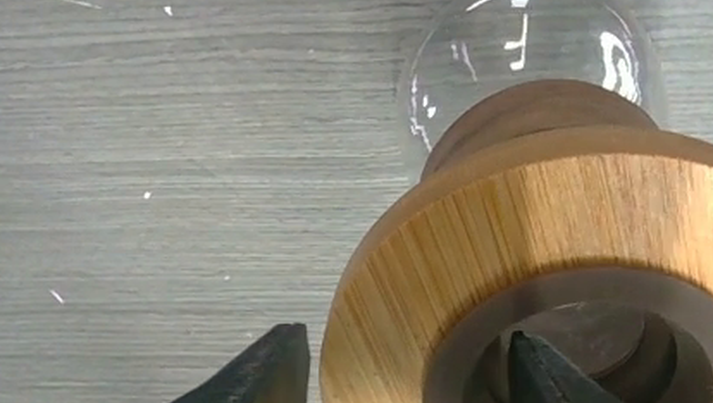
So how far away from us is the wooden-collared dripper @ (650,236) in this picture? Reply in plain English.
In this image, the depth of the wooden-collared dripper @ (650,236) is roughly 4.5 inches.
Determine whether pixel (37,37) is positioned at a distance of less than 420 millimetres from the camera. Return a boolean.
true
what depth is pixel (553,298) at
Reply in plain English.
Pixel (553,298) is at a depth of 4.8 inches.
